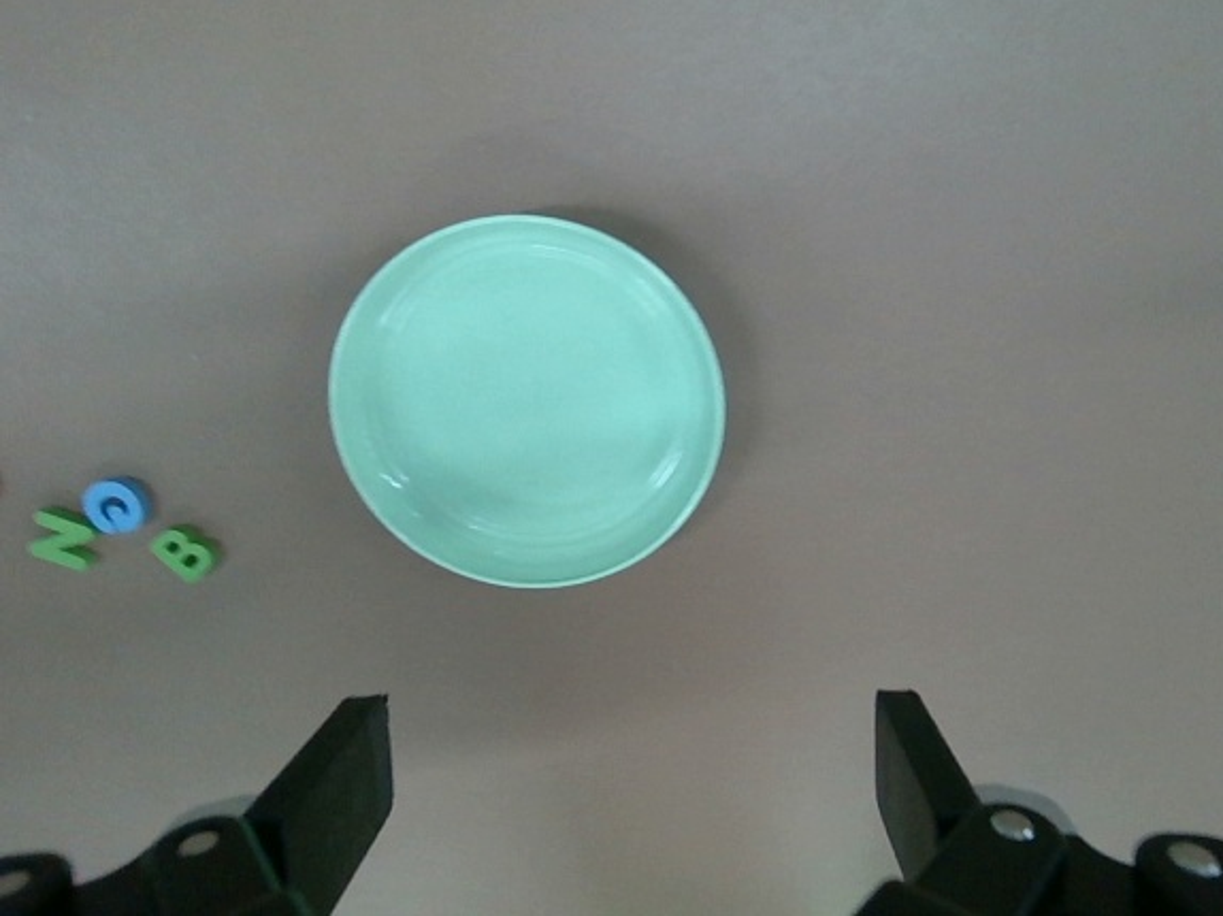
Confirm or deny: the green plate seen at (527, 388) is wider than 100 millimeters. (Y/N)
Y
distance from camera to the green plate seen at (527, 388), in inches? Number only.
17.2
